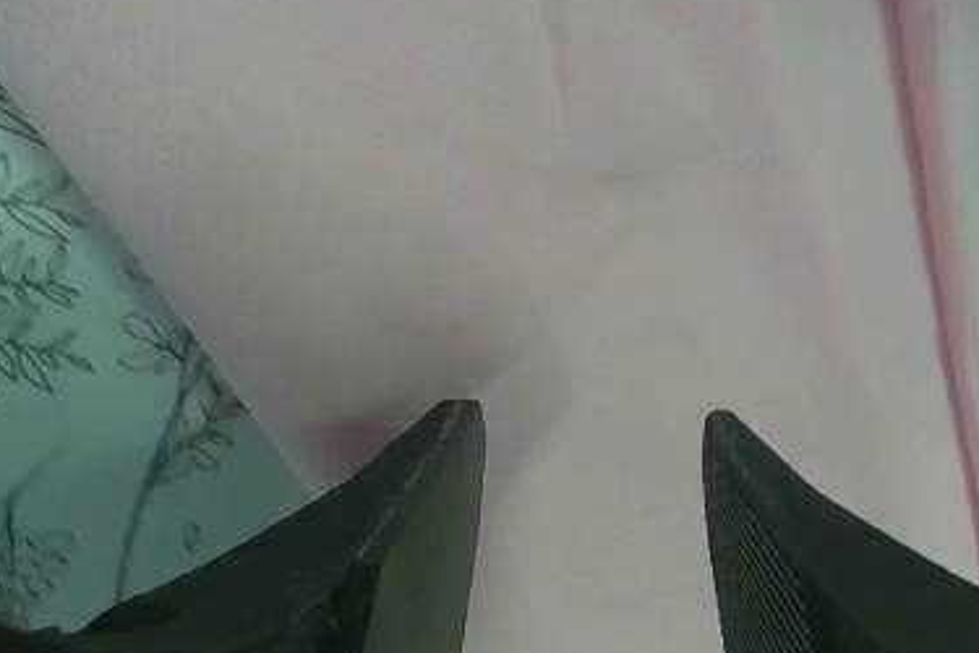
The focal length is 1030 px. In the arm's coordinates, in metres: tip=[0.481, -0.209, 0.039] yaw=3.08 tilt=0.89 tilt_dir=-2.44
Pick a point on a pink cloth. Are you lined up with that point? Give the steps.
Pink cloth: pixel (546, 45)
Where the gripper would land if it went straight down: (493, 385)
Error right in the picture: about 0.011 m
Error up in the picture: about 0.053 m
Picture right, in the arm's axes = (cos(yaw), sin(yaw)) = (cos(3.08), sin(3.08)) = (-0.998, 0.062)
Picture up, in the arm's axes = (-sin(yaw), cos(yaw)) = (-0.062, -0.998)
Move = error right * picture right + error up * picture up = 0.011 * (-0.998, 0.062) + 0.053 * (-0.062, -0.998) = (-0.014, -0.052) m
Goal = tip + move = (0.481, -0.209) + (-0.014, -0.052) = (0.467, -0.261) m
Distance to move = sqrt((-0.014)^2 + (-0.052)^2) = 0.054 m
Lined up (within 0.02 m)? 0.054 >= 0.02, so no
